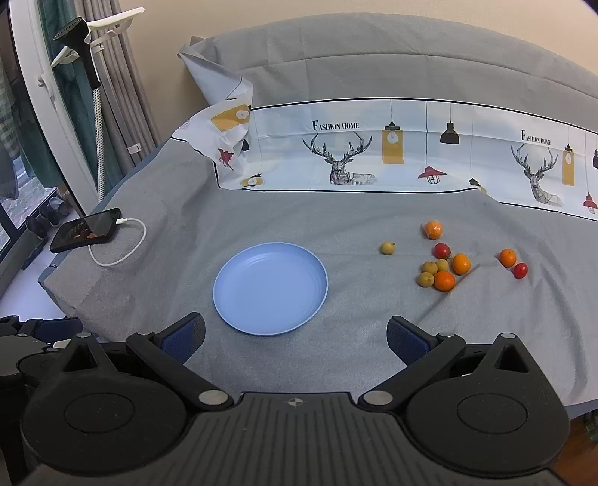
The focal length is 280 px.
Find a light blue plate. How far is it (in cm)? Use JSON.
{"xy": [271, 287], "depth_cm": 49.0}
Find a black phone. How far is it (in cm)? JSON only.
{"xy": [96, 228], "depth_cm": 39.8}
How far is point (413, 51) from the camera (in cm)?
53.4
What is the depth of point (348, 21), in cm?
53.3
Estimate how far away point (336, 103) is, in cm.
66.8
